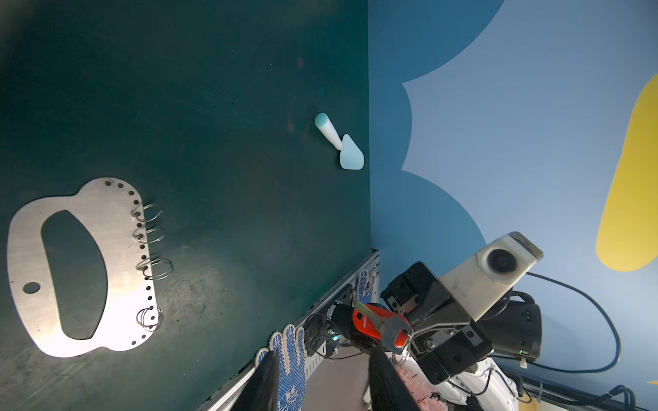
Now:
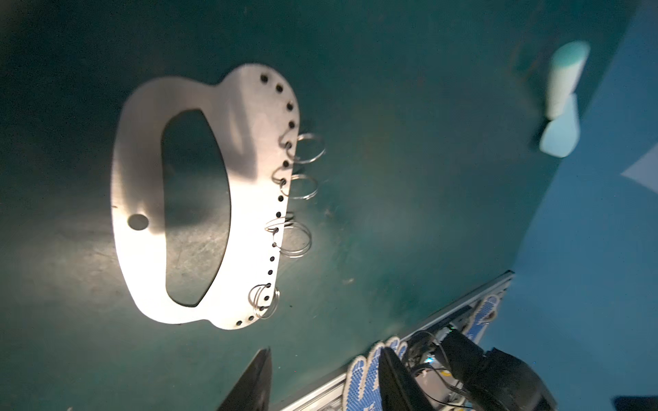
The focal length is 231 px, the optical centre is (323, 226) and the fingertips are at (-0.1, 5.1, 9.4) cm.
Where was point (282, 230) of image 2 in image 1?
[150, 266]
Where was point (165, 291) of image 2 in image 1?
[62, 333]
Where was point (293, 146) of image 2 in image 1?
[141, 213]
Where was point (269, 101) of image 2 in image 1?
[115, 193]
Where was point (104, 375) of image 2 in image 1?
out of view
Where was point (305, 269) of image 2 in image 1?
[181, 290]
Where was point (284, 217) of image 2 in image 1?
[149, 257]
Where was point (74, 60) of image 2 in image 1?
out of view
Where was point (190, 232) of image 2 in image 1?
[75, 285]
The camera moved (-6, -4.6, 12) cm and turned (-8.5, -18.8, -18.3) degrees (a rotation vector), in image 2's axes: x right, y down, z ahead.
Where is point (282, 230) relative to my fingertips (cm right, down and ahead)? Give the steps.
Same point in image 1: (150, 266)
Lens distortion: small, but non-square pixels can throw off triangulation
Depth by eye ≈ 15.3 cm
Right of the camera = (x − centre x) × depth / focal length = (282 − 323) × 15.3 / 231 = -2.7 cm
Down from the camera = (y − centre y) × depth / focal length = (230 − 226) × 15.3 / 231 = 0.3 cm
Offset = (right, down, depth) − fingertips = (-2.7, 0.3, 15.3) − (-0.1, 5.1, 9.4) = (-2.6, -4.8, 5.9) cm
Between the fingers? no
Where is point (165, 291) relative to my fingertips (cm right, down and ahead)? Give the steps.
Same point in image 1: (62, 333)
Lens distortion: small, but non-square pixels can throw off triangulation
Depth by eye ≈ 12.7 cm
Right of the camera ≈ -8.7 cm
Down from the camera ≈ 3.3 cm
Offset = (right, down, depth) − fingertips = (-8.7, 3.3, 12.7) − (-0.1, 5.1, 9.4) = (-8.6, -1.8, 3.3) cm
Between the fingers? no
